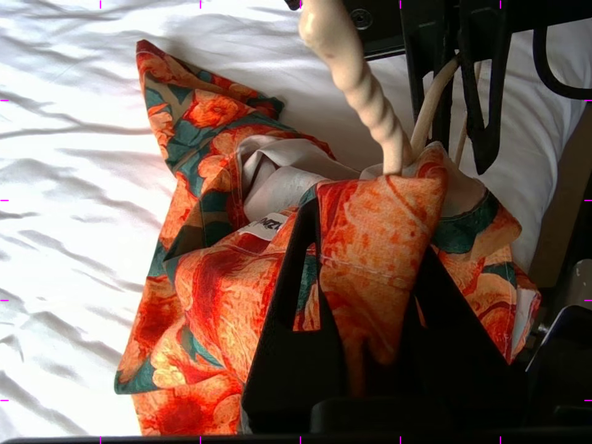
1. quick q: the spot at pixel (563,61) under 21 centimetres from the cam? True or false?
False
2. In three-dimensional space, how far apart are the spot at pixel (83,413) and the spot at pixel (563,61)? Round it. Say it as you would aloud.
Sixty-two centimetres
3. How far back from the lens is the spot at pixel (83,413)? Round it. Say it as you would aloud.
Thirty-five centimetres
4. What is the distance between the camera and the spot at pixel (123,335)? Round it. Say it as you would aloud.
Thirty-seven centimetres
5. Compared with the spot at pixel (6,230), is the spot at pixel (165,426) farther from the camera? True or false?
False
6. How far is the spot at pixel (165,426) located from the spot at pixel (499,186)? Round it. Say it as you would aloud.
Thirty-eight centimetres
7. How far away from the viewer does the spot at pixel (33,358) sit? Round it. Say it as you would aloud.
Thirty-seven centimetres
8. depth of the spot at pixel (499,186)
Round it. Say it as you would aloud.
Forty centimetres
